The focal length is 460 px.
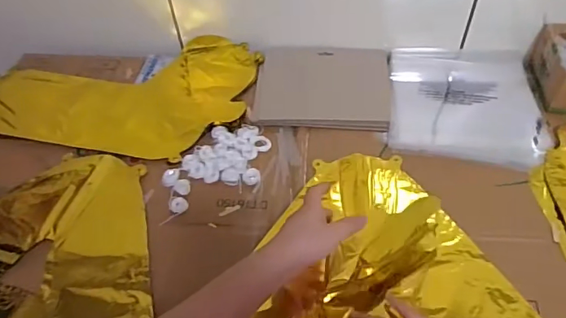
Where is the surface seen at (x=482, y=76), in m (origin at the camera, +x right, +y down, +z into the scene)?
(0.325, -0.133, 0.735)

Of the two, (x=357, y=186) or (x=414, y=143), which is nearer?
(x=357, y=186)

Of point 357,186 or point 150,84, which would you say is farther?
point 150,84

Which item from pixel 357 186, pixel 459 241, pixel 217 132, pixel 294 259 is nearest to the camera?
pixel 294 259

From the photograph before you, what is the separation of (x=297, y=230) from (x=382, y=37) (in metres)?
0.412

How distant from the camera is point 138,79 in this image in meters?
0.740

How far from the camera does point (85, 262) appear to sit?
526 mm

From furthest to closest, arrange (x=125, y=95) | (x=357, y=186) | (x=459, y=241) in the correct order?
(x=125, y=95) → (x=357, y=186) → (x=459, y=241)

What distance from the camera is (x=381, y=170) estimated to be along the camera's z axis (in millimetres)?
586

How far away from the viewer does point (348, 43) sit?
0.724 meters

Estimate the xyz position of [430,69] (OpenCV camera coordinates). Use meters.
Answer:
(0.244, -0.148, 0.752)

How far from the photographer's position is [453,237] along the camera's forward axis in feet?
1.727

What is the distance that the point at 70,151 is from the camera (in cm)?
64.5

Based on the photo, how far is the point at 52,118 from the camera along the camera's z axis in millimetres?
693

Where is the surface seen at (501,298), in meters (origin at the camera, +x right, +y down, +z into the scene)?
(0.237, 0.151, 0.480)

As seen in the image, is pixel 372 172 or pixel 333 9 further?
pixel 333 9

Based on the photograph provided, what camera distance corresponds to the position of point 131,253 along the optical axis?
0.535 m

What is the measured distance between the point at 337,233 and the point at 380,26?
39.6 centimetres

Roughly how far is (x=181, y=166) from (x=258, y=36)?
25.2 cm

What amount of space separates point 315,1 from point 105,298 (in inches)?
18.94

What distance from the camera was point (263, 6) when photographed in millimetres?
686

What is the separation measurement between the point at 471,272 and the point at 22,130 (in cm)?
62.6

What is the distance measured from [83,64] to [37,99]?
9.9 centimetres
